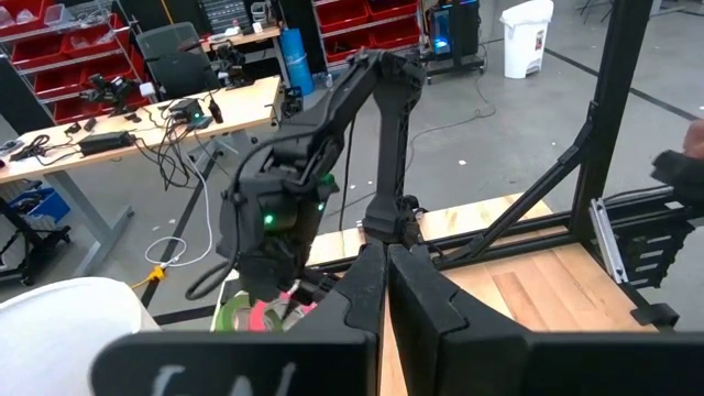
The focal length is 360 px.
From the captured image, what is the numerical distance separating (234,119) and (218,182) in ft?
4.430

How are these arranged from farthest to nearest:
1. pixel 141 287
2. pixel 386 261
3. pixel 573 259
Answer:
pixel 141 287
pixel 573 259
pixel 386 261

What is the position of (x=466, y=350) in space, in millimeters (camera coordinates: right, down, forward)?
(17, 22, 52)

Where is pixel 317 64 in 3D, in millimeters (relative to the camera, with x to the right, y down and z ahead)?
(-474, -1731, 4485)

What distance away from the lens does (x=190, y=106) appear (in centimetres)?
198.6

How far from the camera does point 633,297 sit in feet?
1.962

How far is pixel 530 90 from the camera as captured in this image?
3366 millimetres

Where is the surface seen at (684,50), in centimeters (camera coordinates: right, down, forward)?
(317.6, -145.9, 340.2)

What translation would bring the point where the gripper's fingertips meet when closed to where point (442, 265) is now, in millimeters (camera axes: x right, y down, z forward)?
(167, 111, 611)

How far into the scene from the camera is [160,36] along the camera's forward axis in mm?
3061

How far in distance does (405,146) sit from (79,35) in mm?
4367

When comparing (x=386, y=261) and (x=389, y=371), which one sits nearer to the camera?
(x=386, y=261)

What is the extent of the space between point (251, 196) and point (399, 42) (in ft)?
14.579

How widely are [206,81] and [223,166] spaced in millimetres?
754

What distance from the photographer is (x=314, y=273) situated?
1.564 feet

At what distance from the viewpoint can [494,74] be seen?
3.838 meters

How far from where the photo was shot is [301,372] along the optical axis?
0.036 m

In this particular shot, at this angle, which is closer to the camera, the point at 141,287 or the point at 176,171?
the point at 141,287

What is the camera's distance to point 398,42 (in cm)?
431.9

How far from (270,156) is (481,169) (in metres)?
2.313

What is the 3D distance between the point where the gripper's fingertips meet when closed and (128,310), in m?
0.205

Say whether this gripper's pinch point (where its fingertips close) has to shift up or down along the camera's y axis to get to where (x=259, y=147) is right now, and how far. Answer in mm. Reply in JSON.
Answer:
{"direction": "up", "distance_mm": 84}

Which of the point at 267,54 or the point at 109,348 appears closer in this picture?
the point at 109,348

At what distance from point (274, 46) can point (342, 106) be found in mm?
3849

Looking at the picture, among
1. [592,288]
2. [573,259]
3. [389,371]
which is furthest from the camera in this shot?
[573,259]

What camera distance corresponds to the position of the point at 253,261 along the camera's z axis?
411 millimetres

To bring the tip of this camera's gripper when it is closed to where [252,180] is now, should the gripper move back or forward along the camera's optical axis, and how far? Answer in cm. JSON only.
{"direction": "forward", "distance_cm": 27.3}
